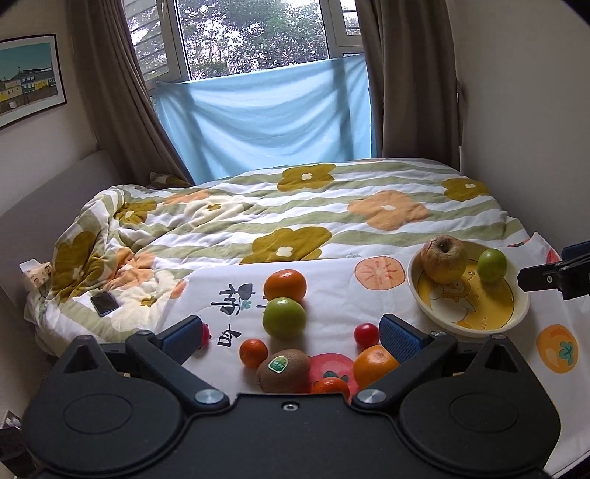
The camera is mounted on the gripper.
Side to side, the width of the round green fruit seen at x=283, y=318 is about 5.5 centimetres.
The straight-line distance between the brownish apple seen at x=443, y=255 and the round green fruit seen at x=283, y=318 is 23.9 centimetres.
In camera coordinates, the flowered striped quilt seen at x=134, y=243 has a depth of 103.5 centimetres.
The orange seen at x=285, y=283 is at a depth of 38.7 centimetres.
